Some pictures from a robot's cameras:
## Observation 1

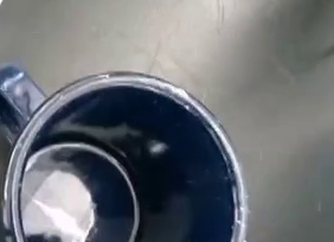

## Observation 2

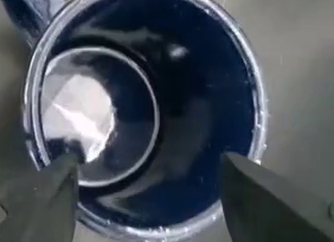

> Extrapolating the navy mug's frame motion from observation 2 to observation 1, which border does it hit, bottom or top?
Bottom
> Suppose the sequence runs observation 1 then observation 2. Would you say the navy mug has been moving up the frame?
Yes
